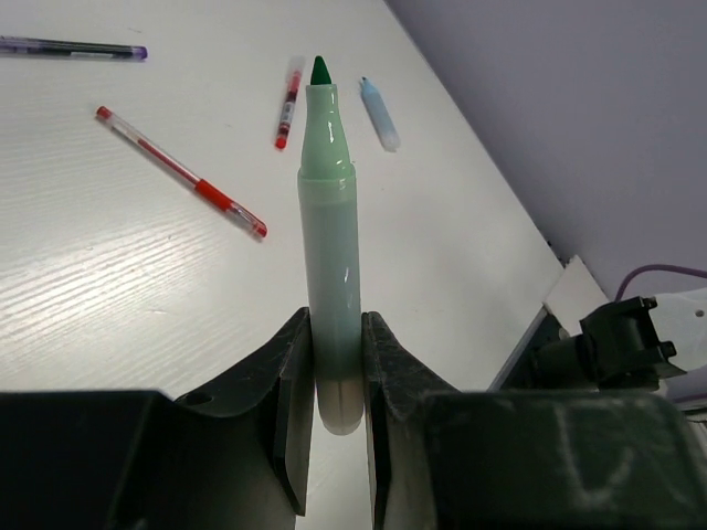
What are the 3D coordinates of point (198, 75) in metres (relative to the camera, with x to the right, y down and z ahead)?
(-0.142, -0.175, 0.385)

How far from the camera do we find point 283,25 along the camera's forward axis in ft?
1.627

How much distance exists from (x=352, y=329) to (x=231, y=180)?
0.278 metres

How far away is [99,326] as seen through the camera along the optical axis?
0.255m

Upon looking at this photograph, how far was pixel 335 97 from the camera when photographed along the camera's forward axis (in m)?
0.099

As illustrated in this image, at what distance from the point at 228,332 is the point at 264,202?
12.4cm

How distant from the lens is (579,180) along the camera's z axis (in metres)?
0.678

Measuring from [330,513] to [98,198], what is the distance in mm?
263

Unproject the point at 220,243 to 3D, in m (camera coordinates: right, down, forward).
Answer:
(-0.104, -0.021, 0.328)

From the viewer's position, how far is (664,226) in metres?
0.635

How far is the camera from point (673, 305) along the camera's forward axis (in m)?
0.389

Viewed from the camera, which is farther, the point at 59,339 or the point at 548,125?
the point at 548,125

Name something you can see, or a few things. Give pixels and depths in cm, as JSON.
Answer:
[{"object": "dark pen", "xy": [72, 48], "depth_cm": 31.4}, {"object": "uncapped green marker", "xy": [329, 232], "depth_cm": 10.3}]

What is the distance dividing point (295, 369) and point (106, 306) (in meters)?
0.221

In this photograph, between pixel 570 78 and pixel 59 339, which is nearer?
pixel 59 339

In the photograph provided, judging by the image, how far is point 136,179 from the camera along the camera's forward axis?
0.308 m

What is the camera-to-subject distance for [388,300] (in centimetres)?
41.4

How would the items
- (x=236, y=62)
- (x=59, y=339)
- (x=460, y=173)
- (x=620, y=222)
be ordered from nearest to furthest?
(x=59, y=339) → (x=236, y=62) → (x=460, y=173) → (x=620, y=222)
